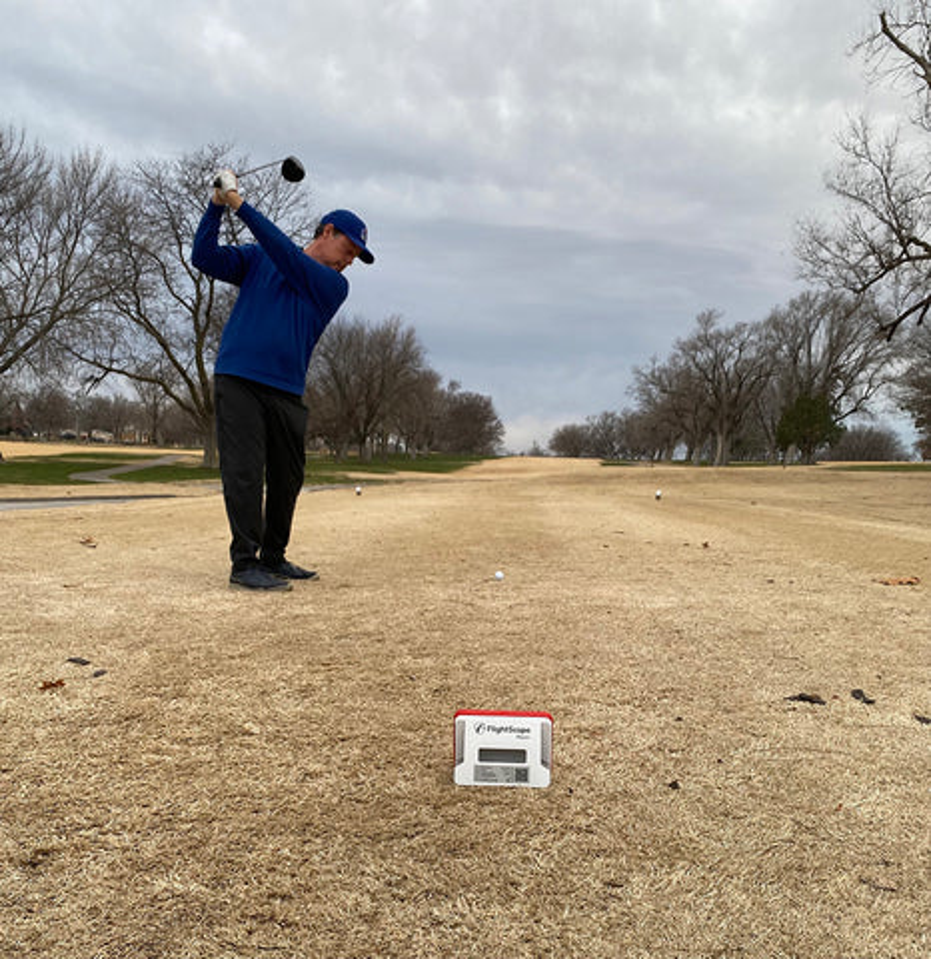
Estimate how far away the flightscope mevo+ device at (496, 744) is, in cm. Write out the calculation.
Edges: (453, 748), (552, 748)
Actual span ≈ 25.9 cm
Span in pixels = 552 - 453 = 99 px
Focal length ≈ 660 px
Depth = focal length × actual span / span in pixels = 660 × 25.9 / 99 = 172.7 cm
